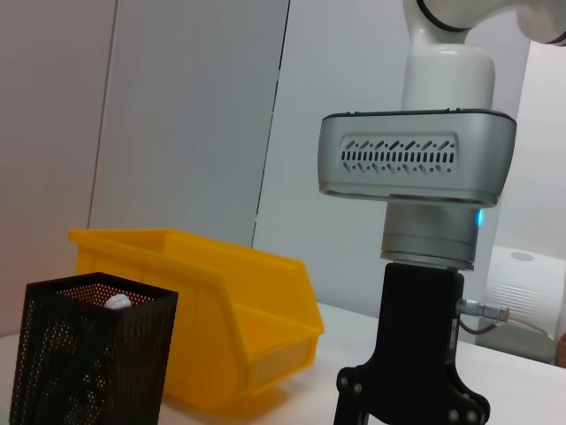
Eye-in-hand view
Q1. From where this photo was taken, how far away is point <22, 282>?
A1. 0.562 m

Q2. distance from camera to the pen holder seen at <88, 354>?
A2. 0.331 m

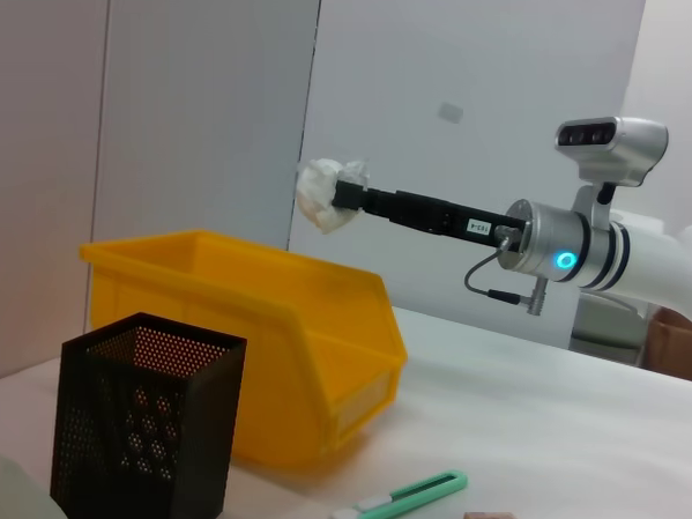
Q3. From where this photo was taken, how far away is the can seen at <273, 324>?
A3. 0.454 m

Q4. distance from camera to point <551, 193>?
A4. 0.898 m

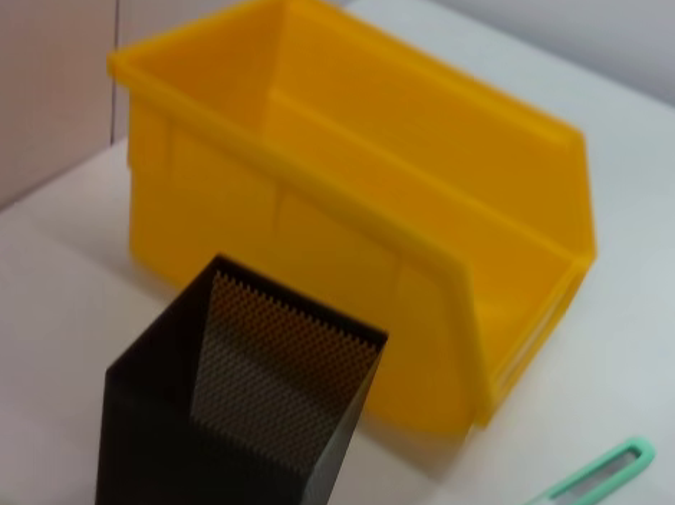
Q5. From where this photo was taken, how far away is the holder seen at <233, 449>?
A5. 0.268 m

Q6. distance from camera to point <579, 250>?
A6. 0.461 m

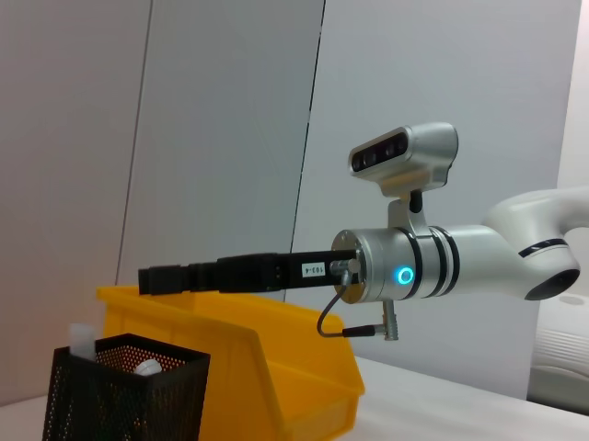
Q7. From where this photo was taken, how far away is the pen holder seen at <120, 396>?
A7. 0.327 m

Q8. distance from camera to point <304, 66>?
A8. 0.947 m

